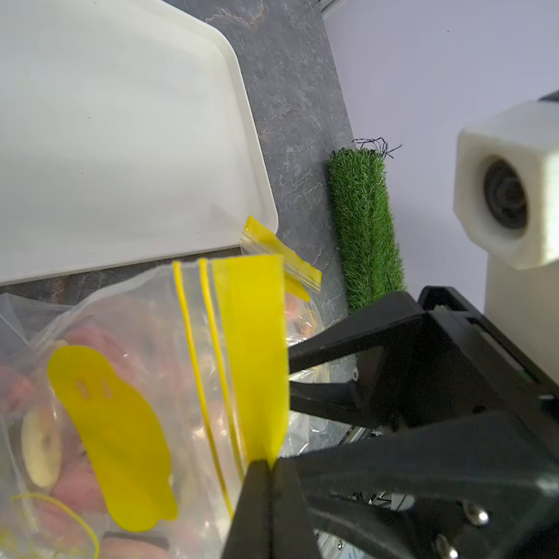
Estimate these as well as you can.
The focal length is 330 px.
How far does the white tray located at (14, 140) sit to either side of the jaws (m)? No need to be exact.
0.16 m left
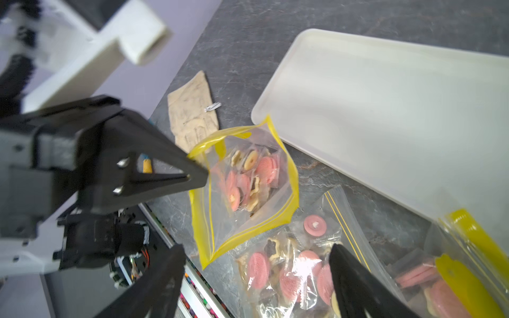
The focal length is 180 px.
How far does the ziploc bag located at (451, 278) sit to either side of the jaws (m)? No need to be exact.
0.19 m right
